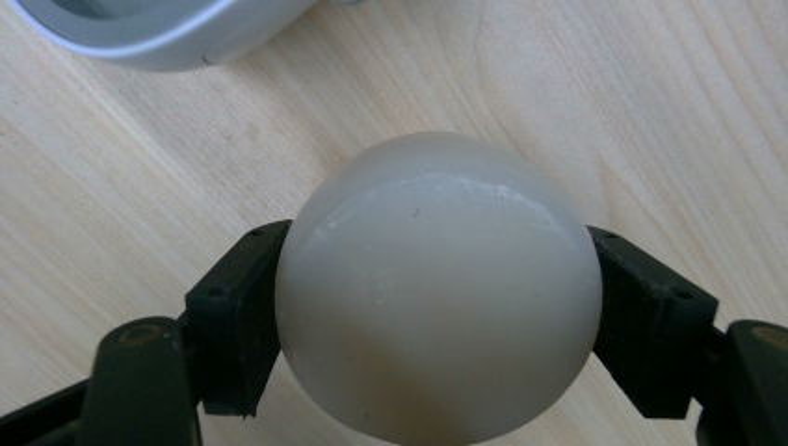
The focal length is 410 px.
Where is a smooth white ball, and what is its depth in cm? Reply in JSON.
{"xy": [439, 279], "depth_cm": 7.1}
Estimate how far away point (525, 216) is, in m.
0.069
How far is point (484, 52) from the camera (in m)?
0.135
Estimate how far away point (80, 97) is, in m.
0.136
